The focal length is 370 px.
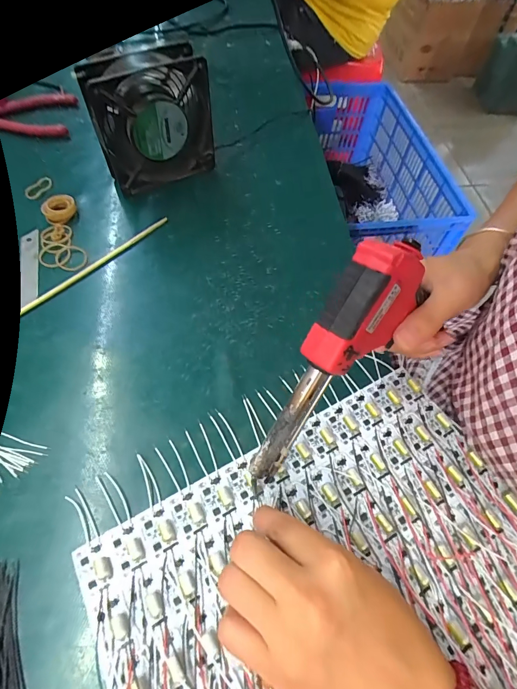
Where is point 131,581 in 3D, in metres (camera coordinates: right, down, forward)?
(-0.084, 0.156, 0.243)

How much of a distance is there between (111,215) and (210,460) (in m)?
0.301

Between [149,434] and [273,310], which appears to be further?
[273,310]

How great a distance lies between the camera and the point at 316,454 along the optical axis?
0.945 ft

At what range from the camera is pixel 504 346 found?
23.4 centimetres

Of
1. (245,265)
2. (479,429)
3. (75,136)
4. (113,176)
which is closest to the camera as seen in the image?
(479,429)

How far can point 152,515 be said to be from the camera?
263 millimetres

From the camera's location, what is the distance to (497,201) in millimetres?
1796

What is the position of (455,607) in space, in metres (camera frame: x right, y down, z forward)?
(0.127, 0.169, 0.237)

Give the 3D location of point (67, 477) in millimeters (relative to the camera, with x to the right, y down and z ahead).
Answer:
(-142, 99, 275)

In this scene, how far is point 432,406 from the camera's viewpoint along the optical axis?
30.9 cm

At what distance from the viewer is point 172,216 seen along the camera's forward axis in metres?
0.416

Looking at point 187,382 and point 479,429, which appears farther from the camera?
point 187,382

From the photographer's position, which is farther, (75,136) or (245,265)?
(75,136)

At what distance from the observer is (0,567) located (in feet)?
0.800

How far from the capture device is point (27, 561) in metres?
0.247

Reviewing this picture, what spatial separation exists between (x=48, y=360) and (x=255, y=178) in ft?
1.030

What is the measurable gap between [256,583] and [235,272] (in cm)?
27.5

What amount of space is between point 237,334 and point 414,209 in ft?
3.258

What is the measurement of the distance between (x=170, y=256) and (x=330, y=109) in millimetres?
1032

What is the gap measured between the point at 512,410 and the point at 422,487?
88mm

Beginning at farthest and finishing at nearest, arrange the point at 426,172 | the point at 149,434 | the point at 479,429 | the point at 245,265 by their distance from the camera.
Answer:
the point at 426,172 → the point at 245,265 → the point at 149,434 → the point at 479,429

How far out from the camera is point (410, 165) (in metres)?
1.099
